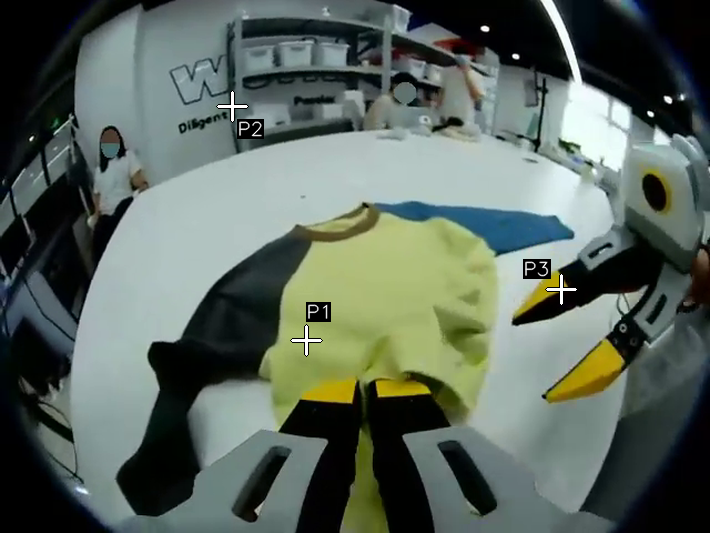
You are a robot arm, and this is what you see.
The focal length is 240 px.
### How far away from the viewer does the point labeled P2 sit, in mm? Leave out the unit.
1709

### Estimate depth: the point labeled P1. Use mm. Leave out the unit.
189

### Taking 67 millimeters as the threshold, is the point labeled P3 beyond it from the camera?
Yes.

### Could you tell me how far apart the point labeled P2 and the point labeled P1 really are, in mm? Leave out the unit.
2577

